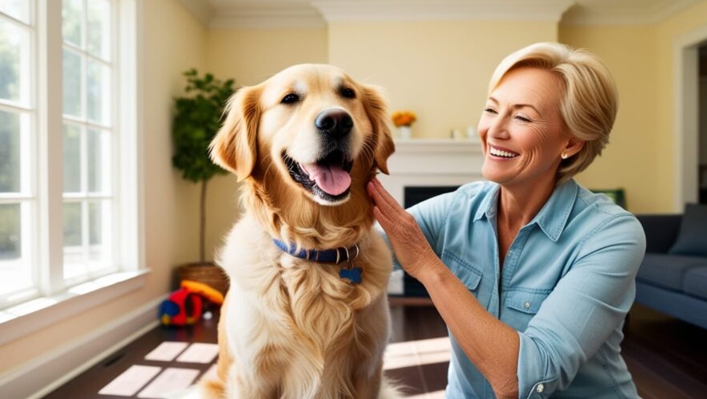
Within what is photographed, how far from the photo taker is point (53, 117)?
250 cm

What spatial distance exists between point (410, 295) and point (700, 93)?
5.45 m

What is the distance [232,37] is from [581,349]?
5.09 m

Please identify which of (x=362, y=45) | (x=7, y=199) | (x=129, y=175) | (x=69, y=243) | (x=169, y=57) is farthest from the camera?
(x=362, y=45)

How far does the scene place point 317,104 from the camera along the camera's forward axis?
4.20 feet

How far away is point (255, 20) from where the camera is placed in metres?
5.33

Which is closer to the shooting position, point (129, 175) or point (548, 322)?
point (548, 322)

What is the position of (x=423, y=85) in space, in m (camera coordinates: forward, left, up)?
(5.07, -0.70, 1.14)

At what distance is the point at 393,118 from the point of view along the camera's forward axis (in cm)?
493

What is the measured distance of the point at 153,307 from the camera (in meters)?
3.68

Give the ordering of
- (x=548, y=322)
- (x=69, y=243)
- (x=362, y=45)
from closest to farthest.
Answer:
(x=548, y=322), (x=69, y=243), (x=362, y=45)

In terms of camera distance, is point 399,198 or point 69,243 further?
point 399,198

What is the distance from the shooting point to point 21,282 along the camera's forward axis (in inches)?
94.3

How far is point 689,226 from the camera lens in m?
3.89

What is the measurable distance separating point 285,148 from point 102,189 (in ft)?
8.28

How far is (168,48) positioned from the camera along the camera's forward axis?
4.18m

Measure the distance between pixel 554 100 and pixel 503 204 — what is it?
1.00 feet

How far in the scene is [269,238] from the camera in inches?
50.4

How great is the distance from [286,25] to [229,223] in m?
2.18

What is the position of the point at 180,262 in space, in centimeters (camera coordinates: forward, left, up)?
(454, 156, -57)

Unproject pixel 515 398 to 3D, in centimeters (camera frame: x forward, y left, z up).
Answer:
(108, -34, -42)

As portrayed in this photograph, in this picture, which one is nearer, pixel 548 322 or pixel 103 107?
pixel 548 322

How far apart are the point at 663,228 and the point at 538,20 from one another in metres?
2.27
